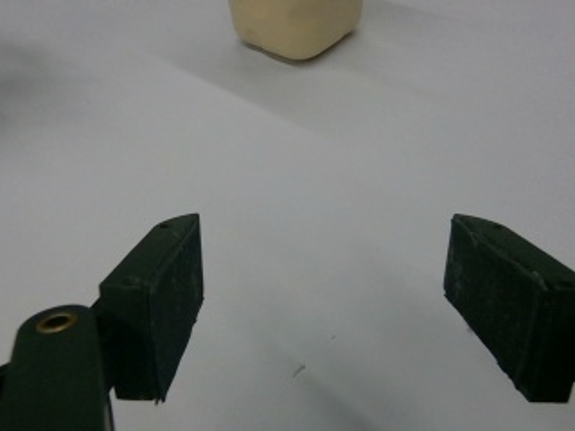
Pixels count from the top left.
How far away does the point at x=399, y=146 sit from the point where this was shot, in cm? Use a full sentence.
Relative to the camera, the point at x=399, y=146 sits at a depth of 22.5 centimetres.

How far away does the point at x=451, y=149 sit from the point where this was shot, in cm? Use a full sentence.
Relative to the camera, the point at x=451, y=149 sits at a depth of 21.9 centimetres.

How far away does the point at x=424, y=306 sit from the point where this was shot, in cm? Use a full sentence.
Relative to the camera, the point at x=424, y=306 sits at a depth of 16.4 centimetres.

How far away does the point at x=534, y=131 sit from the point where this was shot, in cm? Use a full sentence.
Relative to the camera, the point at x=534, y=131 sits at a depth of 22.3 centimetres.

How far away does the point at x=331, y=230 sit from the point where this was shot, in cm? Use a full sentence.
Relative to the camera, the point at x=331, y=230 sits at a depth of 19.3 centimetres.

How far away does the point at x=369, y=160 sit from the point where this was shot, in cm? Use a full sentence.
Relative to the camera, the point at x=369, y=160 sits at a depth of 22.0 centimetres.

